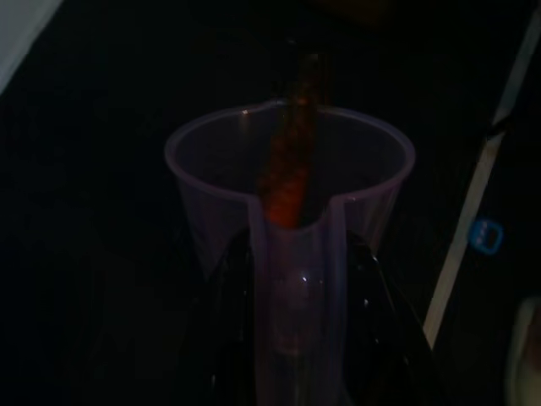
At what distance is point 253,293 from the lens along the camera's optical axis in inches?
2.86

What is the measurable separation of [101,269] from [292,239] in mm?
431

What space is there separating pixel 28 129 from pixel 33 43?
135mm

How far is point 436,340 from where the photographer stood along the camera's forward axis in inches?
20.28

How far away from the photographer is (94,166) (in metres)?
0.475

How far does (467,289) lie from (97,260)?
1.797 ft

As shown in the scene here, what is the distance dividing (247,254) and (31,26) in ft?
2.016

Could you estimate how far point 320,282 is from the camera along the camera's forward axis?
3.29 inches

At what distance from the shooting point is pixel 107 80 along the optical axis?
507mm

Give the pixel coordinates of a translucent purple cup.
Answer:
(292, 229)

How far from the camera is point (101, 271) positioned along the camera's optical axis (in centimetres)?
44.7

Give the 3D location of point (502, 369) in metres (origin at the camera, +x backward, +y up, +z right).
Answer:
(-0.529, -0.258, 0.354)

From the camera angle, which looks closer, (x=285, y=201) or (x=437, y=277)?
(x=285, y=201)

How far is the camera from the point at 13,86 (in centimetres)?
48.4

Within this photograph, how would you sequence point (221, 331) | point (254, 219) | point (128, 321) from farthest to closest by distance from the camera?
1. point (128, 321)
2. point (254, 219)
3. point (221, 331)

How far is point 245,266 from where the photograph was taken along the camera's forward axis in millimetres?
78

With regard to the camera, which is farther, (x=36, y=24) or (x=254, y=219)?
(x=36, y=24)

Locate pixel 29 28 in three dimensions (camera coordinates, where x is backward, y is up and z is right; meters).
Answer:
(-0.506, 0.256, -0.359)
